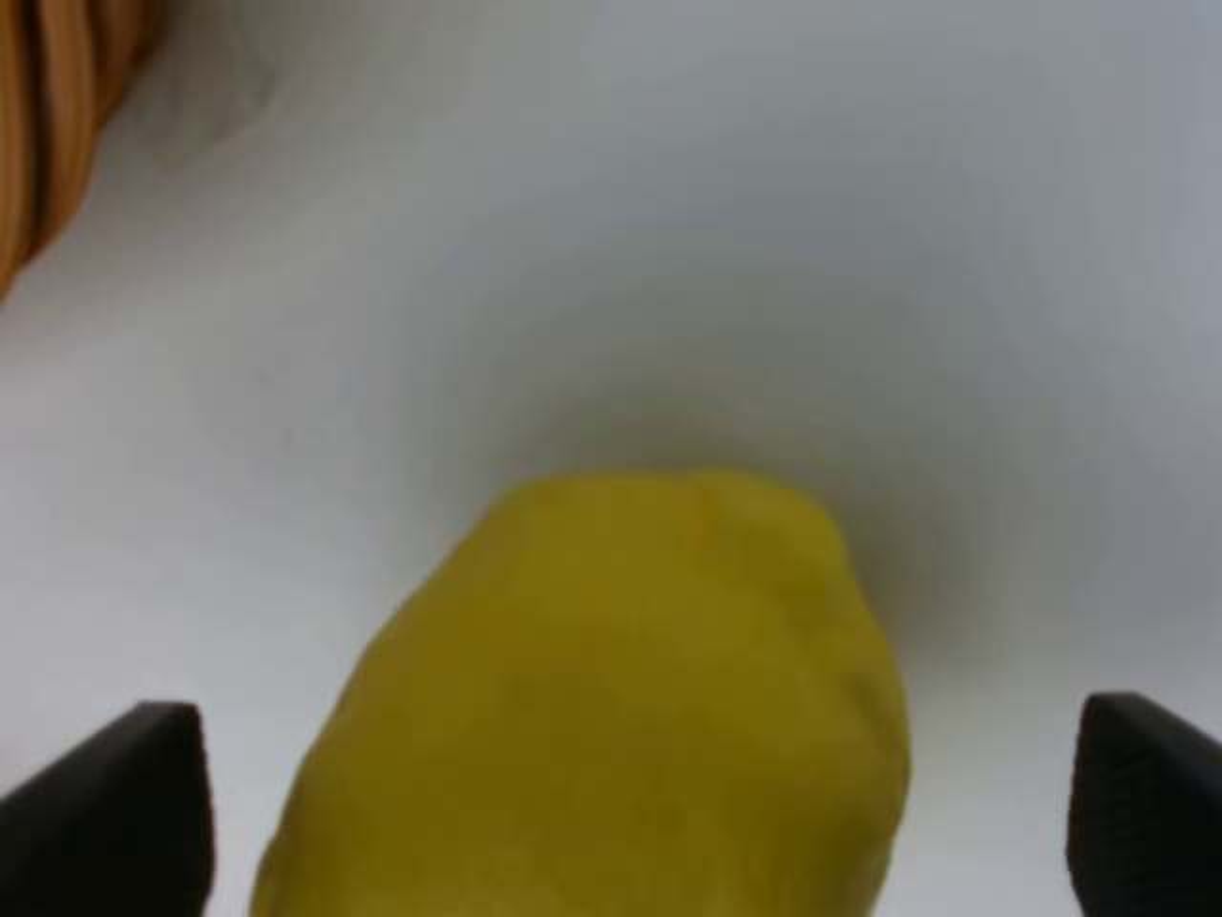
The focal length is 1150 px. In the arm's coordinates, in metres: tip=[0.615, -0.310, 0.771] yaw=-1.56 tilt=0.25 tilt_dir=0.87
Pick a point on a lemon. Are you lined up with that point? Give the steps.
Lemon: pixel (613, 707)
Spot straight below the gripper: (655, 762)
Gap right in the image ≈ -0.001 m
Gap up in the image ≈ 0.014 m
Image right, in the arm's axes = (cos(yaw), sin(yaw)) = (cos(-1.56), sin(-1.56)) = (0.011, -1.000)
Image up, in the arm's axes = (-sin(yaw), cos(yaw)) = (1.000, 0.011)
Move = gap right × image right + gap up × image up = -0.001 × (0.011, -1.000) + 0.014 × (1.000, 0.011) = (0.014, 0.001) m
New position = tip + move = (0.615, -0.310) + (0.014, 0.001) = (0.629, -0.309) m
Distance to move = √(0.014² + 0.001²) = 0.014 m
Lined up (within 0.02 m)? 0.014 < 0.02, so yes
